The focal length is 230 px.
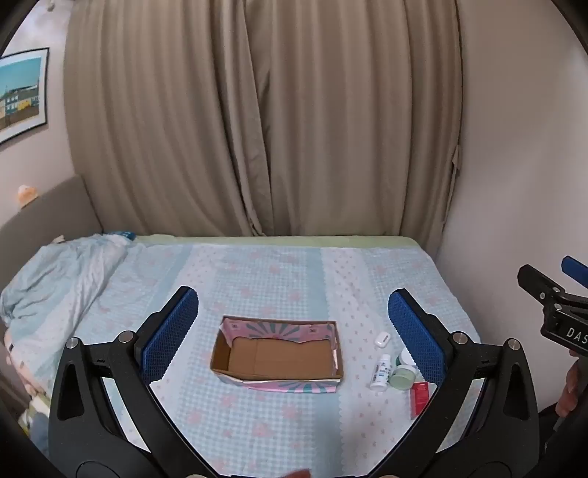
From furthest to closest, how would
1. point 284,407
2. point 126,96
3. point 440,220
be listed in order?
1. point 440,220
2. point 126,96
3. point 284,407

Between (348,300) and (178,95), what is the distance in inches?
39.50

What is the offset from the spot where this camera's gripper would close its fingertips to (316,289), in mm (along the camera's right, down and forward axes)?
(78, 168, 634)

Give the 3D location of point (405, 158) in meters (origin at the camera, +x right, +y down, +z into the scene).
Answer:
(0.481, -0.312, 0.857)

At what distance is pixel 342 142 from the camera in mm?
837

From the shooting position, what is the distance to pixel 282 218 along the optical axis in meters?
1.084

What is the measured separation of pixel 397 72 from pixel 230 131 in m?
0.710

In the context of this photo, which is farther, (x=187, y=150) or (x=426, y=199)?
(x=426, y=199)

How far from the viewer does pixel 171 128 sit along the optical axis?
778mm

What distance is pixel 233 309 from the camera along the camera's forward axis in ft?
2.258

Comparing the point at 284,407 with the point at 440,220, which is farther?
the point at 440,220

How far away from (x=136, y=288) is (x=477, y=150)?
149.0 cm

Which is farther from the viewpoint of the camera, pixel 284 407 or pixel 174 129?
pixel 174 129

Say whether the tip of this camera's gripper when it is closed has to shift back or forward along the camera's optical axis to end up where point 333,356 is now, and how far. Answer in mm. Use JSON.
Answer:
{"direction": "forward", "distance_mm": 376}

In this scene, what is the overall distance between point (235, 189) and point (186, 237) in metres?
0.365

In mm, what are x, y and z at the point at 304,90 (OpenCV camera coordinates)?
(41, -542, 756)

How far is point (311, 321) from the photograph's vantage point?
1.820 feet

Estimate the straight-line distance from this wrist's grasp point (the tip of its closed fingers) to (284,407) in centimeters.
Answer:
49.0

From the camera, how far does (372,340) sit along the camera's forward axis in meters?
0.583

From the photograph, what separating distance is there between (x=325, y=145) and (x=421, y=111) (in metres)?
0.460

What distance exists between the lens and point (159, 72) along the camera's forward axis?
2.087 feet

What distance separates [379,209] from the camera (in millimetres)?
1003

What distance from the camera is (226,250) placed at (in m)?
0.938

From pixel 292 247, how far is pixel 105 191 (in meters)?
1.035

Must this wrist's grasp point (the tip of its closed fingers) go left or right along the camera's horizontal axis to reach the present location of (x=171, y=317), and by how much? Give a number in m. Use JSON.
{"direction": "left", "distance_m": 0.050}

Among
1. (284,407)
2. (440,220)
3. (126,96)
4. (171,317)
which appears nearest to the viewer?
(171,317)

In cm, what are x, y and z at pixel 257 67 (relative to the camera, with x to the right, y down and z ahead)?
(-14.0, -63.3, 70.9)
